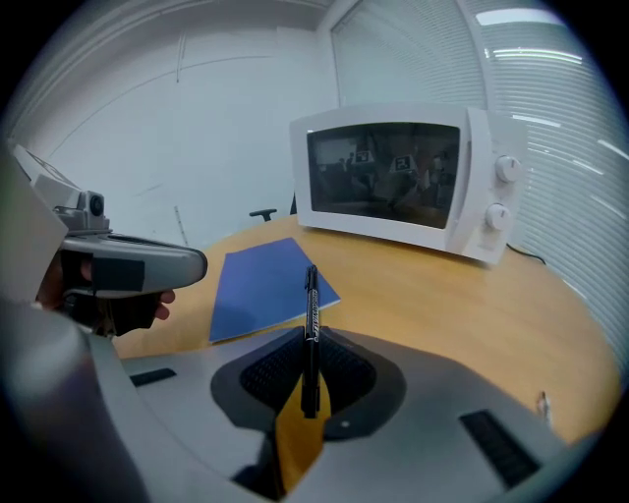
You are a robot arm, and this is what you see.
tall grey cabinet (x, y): no tall grey cabinet in view
